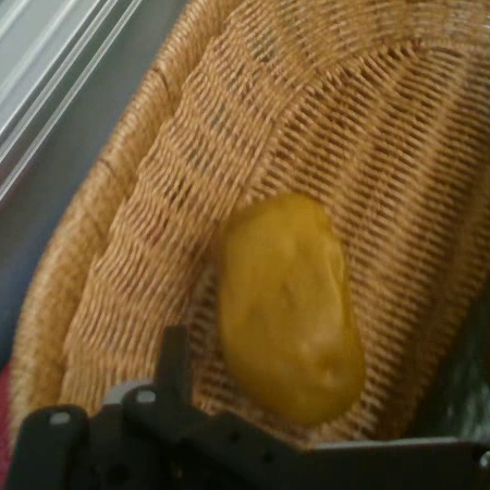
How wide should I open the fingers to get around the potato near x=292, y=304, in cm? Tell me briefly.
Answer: To fit around the potato near x=292, y=304, the fingers should spread 5.1 centimeters.
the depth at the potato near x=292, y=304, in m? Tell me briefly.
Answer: In camera coordinates, the potato near x=292, y=304 has a depth of 0.247 meters.
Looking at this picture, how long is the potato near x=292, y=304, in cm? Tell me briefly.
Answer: A ruler laid along the potato near x=292, y=304 would read about 8.9 centimeters.
